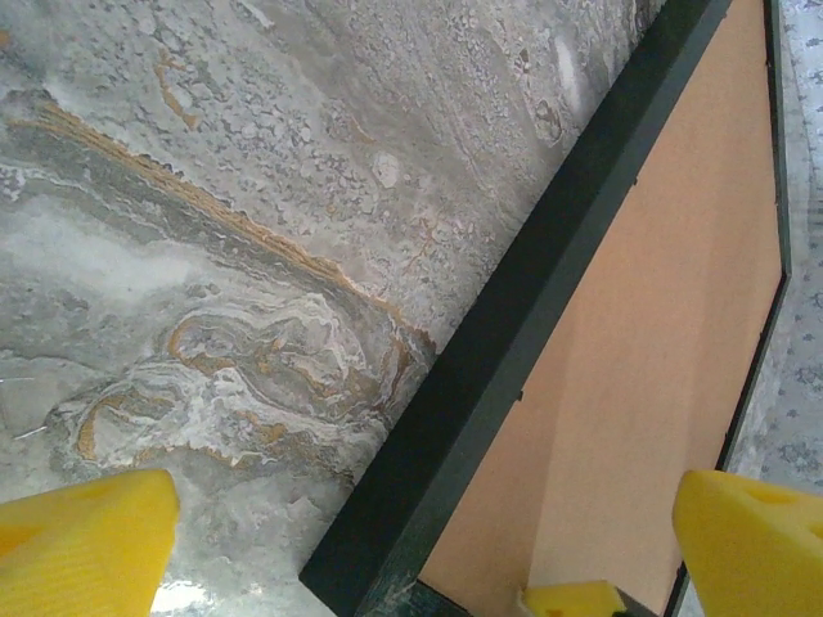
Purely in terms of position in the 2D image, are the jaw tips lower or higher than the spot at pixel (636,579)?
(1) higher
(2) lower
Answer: (1) higher
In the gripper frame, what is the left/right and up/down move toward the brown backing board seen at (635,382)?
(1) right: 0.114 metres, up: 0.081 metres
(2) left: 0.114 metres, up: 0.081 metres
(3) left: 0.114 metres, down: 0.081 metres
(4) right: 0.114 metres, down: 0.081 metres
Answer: (4) right: 0.114 metres, down: 0.081 metres
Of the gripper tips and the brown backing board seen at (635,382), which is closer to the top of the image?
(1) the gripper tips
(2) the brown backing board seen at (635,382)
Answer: (2) the brown backing board seen at (635,382)
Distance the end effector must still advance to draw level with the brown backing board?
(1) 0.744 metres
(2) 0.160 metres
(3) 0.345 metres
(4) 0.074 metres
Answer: (2) 0.160 metres
